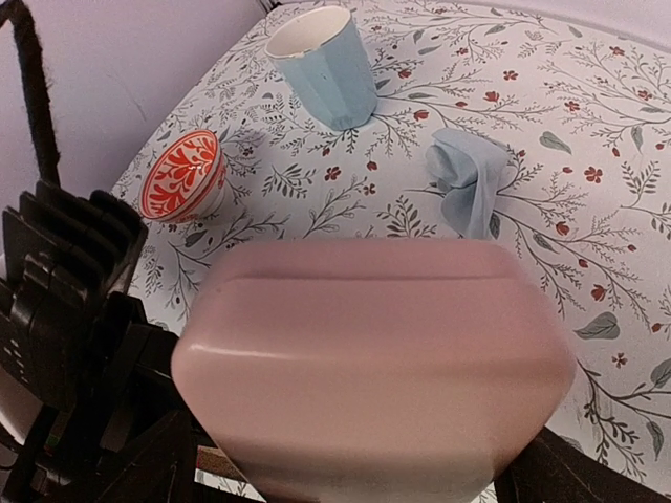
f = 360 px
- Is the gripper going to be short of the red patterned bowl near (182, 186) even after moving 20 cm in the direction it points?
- Yes.
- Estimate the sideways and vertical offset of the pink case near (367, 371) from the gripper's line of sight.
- 0.3 cm right, 5.2 cm up.
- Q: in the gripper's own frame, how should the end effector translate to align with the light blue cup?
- 1.5 cm left, 12.1 cm up.
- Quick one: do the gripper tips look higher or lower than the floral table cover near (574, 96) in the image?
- Lower.
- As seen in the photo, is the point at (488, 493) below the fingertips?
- Yes.
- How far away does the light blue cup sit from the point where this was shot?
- 25.4 cm.
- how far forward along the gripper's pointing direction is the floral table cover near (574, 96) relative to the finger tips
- 24.3 cm.
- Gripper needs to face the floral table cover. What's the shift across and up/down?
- 22.7 cm right, 10.5 cm up.
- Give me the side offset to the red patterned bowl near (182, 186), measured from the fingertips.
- 18.3 cm left.
